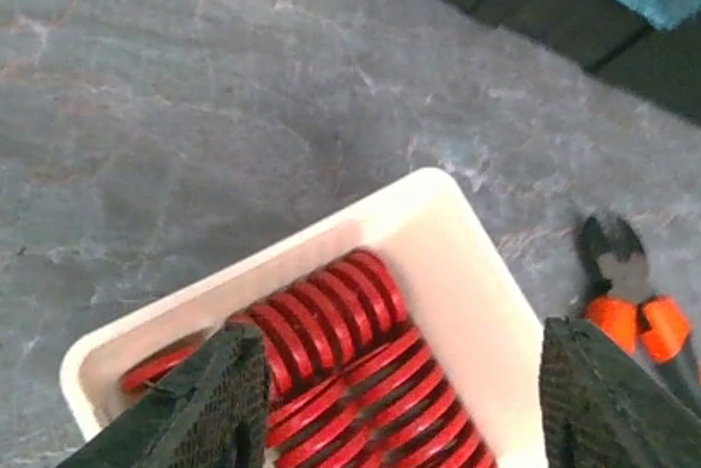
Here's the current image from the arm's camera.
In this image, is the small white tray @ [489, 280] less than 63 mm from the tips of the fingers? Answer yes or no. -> No.
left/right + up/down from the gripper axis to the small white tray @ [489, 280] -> Right 21 mm, then down 45 mm.
